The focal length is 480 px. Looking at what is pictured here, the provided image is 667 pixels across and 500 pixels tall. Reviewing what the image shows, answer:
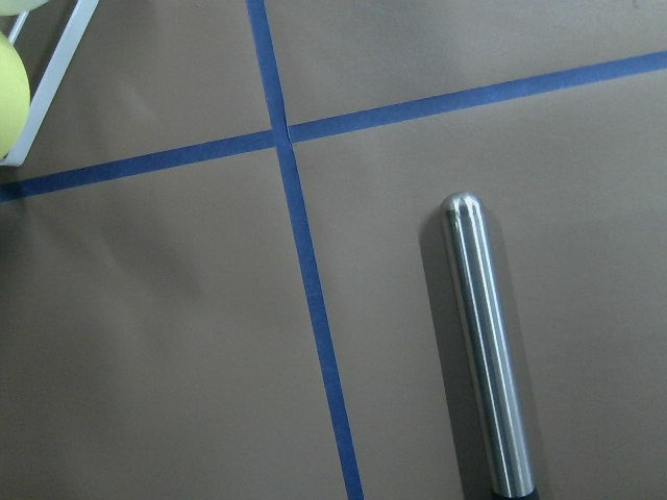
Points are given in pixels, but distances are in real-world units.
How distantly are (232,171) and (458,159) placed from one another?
129 mm

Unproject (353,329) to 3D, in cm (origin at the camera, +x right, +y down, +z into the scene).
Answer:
(1.2, 4.6, 28.8)

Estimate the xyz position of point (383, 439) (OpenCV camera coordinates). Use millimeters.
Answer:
(30, 113, 294)

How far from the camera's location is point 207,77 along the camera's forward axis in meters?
0.273

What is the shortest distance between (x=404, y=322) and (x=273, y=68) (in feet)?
0.539

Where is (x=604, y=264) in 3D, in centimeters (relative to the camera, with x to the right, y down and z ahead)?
(15.7, 0.7, 28.1)

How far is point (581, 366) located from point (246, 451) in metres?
0.208

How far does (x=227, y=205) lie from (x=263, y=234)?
26mm

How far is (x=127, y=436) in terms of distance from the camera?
0.296 m

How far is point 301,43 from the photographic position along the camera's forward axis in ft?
0.888

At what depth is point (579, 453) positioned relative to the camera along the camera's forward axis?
294 mm

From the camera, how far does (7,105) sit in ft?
0.626

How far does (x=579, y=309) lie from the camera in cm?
28.4

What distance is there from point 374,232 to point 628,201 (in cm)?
14.7

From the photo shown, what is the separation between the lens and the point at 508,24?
0.879ft

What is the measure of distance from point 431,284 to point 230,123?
149mm

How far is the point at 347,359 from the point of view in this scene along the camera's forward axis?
11.40 inches

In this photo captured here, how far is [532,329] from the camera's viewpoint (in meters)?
0.286

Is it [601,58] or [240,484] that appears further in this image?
[240,484]

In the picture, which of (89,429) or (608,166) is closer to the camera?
(608,166)

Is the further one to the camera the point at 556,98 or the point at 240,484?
the point at 240,484
